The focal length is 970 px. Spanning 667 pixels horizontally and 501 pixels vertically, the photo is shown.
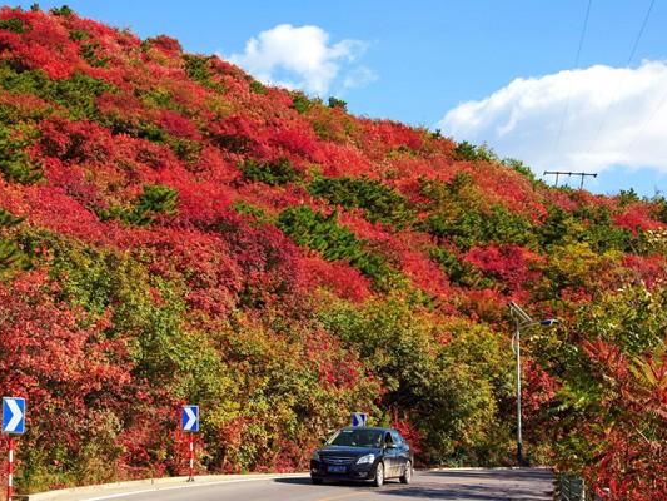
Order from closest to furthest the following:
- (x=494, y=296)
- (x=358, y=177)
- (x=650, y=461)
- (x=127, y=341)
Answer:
1. (x=650, y=461)
2. (x=127, y=341)
3. (x=494, y=296)
4. (x=358, y=177)

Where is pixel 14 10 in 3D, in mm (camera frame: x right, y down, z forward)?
(-20282, -15233, 61820)

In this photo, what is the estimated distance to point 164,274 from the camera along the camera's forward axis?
33316mm

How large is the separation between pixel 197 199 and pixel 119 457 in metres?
19.9

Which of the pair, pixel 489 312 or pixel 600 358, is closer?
pixel 600 358

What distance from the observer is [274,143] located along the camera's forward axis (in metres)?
59.6

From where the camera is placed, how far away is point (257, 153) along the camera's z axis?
185ft

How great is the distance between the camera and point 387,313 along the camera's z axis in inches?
1517

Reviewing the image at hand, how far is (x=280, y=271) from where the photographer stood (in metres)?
37.9

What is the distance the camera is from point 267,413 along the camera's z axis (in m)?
28.3

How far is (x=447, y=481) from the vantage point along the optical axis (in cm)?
2717

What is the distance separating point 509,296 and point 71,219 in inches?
1150

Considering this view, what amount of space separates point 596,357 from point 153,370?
16694 mm

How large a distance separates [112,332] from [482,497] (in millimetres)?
10146

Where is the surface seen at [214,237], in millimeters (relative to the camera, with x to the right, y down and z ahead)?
(-4589, -507, 37459)

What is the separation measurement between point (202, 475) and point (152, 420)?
2.20 meters

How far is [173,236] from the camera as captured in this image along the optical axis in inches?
1401

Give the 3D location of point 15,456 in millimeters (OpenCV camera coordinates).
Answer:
(-6314, 4090, 19321)

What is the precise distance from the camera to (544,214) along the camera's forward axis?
71333 mm

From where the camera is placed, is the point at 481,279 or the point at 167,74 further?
the point at 167,74

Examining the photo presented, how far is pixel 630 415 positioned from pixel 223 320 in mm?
24583

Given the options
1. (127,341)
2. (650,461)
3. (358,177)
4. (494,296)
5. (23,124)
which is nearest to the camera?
(650,461)

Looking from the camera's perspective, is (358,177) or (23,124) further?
(358,177)
